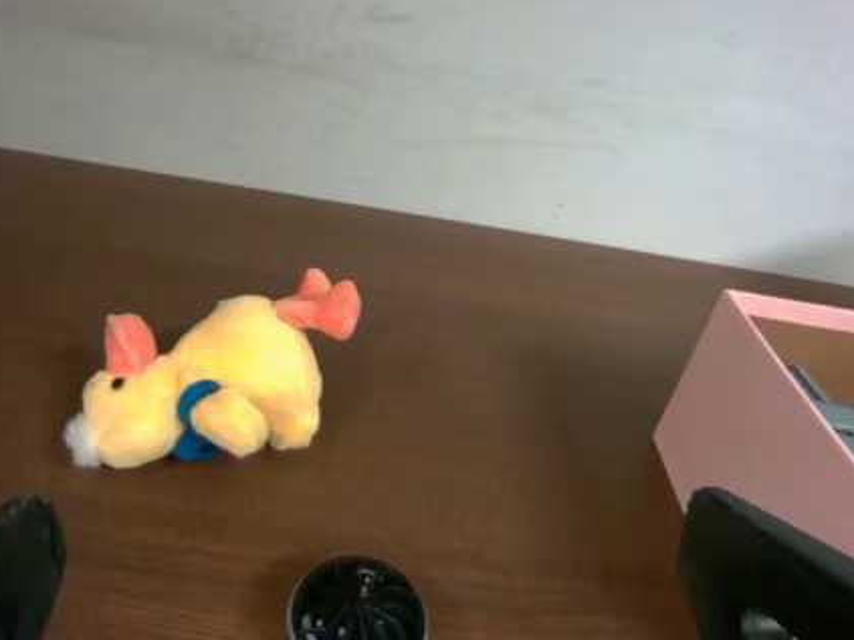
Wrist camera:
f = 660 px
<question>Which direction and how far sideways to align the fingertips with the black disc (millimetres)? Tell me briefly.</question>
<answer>Around 6 millimetres left.</answer>
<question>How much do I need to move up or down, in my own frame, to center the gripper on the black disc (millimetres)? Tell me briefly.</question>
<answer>Jog 131 millimetres down.</answer>
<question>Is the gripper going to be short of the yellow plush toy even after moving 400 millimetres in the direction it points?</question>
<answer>Nope</answer>
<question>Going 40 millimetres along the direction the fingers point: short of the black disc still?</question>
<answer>Yep</answer>
